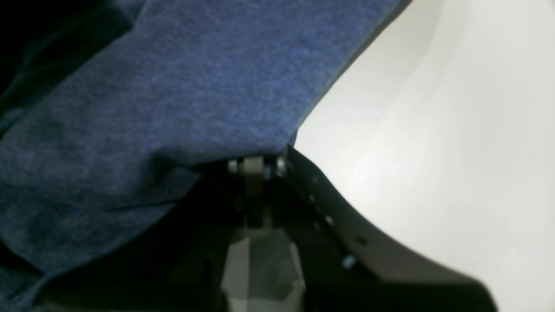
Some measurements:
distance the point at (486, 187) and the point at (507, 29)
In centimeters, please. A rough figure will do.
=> Somewhere around 8 centimeters.
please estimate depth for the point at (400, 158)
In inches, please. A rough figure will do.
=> I'd estimate 4 inches.
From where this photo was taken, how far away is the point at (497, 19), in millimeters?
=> 110 millimeters.
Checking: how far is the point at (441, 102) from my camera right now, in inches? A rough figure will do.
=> The depth is 4 inches.
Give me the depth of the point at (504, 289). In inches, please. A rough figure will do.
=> The point at (504, 289) sits about 4 inches away.
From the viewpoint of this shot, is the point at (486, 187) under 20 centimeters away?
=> yep
